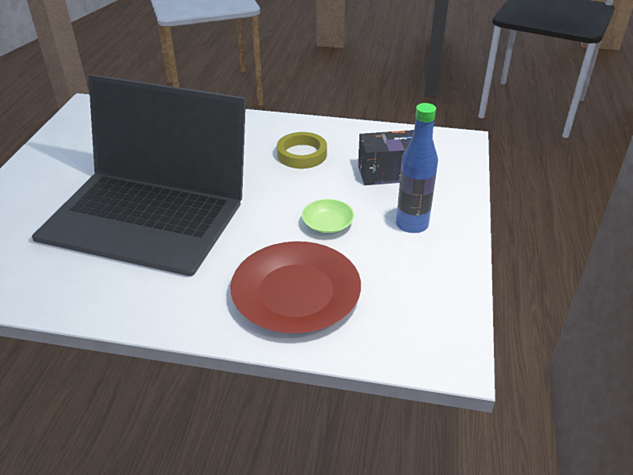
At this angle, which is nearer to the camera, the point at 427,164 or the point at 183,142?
the point at 427,164

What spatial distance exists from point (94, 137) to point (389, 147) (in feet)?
1.852

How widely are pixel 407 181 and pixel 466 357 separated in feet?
1.020

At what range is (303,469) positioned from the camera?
1603 mm

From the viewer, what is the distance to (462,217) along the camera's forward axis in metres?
1.161

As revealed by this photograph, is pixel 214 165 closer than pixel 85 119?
Yes

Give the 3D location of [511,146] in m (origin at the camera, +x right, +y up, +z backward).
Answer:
(0.844, 0.395, -2.759)

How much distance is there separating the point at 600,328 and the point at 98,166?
111.5 cm

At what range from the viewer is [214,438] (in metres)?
1.671

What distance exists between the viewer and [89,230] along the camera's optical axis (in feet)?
3.661

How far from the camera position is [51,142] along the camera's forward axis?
1363mm

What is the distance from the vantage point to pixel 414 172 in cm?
104.7

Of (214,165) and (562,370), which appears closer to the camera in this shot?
(214,165)

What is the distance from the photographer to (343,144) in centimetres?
135.2

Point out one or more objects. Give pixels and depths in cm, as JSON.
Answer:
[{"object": "laptop", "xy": [155, 176], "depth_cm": 121.6}, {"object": "plate", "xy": [295, 286], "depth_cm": 101.9}, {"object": "bottle", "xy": [418, 174], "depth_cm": 104.6}]

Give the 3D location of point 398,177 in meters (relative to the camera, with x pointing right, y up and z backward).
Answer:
(0.159, 0.116, -1.235)

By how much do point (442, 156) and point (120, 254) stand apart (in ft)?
2.191

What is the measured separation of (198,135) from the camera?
3.798 ft
